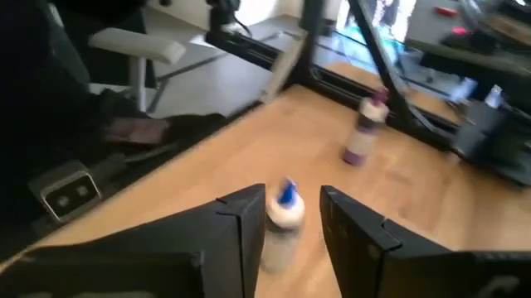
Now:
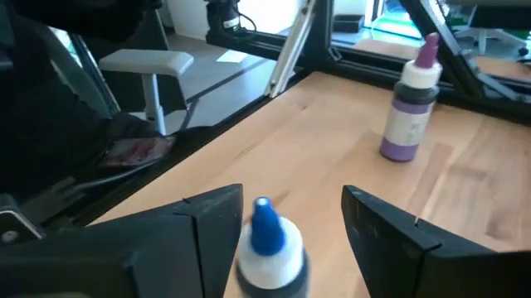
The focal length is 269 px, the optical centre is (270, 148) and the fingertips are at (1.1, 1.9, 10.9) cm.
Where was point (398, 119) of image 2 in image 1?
[356, 136]
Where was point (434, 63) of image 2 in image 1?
[384, 105]
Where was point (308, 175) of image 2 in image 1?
[290, 169]
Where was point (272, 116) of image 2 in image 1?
[264, 120]
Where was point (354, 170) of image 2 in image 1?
[323, 169]
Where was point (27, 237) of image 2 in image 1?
[92, 194]
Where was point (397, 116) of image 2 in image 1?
[355, 133]
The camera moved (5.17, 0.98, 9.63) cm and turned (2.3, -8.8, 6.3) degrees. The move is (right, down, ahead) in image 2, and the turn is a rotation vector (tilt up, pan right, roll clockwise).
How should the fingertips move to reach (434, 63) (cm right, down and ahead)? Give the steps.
In image 1: (384, 105)
Lens distortion: small
Corrected for the turn = (384, 105) rotated by (-2.3, 8.8, -6.3) degrees = (430, 97)
Shift in y = 97 - 63 = 34 px
Pixels from centre = 97 - 148 = -51 px
Depth = (focal length · move down - pixels from centre · move ahead) / shift = (269 · 0.98 - (-51) · 9.63) / 34 = (263.62 - (-491.13)) / 34 = 754.75 / 34 = 22.2 cm
Right of the camera = (x - centre x) · depth / focal length = (434 - 270) · 22.2 / 269 = 13.5 cm
Down from the camera = (y - centre y) · depth / focal length = (63 - 148) · 22.2 / 269 = -7.0 cm
From the fingertips = (right, down, depth) - fingertips = (13.5, -7.0, 22.2) - (1.1, 1.9, 10.9) = (12.4, -8.9, 11.3) cm
Is that point where the fingertips would close? no
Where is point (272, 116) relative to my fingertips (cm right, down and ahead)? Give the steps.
In image 1: (264, 120)
Lens distortion: small
Corrected for the turn = (264, 120) rotated by (-2.3, 8.8, -6.3) degrees = (303, 129)
Shift in x = 303 - 272 = 31 px
Pixels from centre = 303 - 270 = 33 px
Depth = (focal length · move right - pixels from centre · move ahead) / shift = (269 · 5.17 - 33 · 9.63) / 31 = (1390.73 - 317.79) / 31 = 1072.94 / 31 = 34.6 cm
Right of the camera = (x - centre x) · depth / focal length = (272 - 270) · 34.6 / 269 = 0.3 cm
Down from the camera = (y - centre y) · depth / focal length = (116 - 148) · 34.6 / 269 = -4.1 cm
From the fingertips = (right, down, depth) - fingertips = (0.3, -4.1, 34.6) - (1.1, 1.9, 10.9) = (-0.8, -6.0, 23.7) cm
Is that point where the fingertips would close? no
